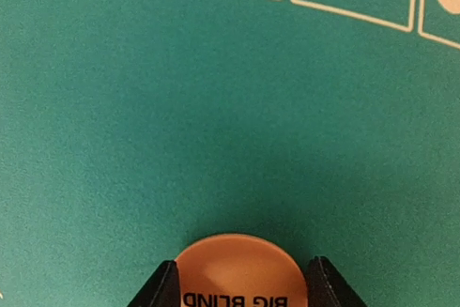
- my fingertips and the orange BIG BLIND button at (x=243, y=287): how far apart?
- 0.4 cm
